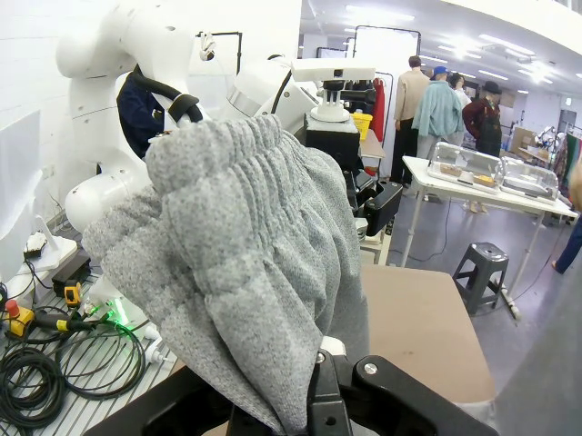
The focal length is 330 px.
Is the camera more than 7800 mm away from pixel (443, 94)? no
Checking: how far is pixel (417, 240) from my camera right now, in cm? about 293.0 cm
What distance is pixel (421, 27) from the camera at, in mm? about 4425 mm
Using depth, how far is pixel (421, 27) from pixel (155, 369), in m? about 5.726 m
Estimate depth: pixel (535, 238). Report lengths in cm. about 187.8 cm
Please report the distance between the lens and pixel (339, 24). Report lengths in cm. about 518.0 cm
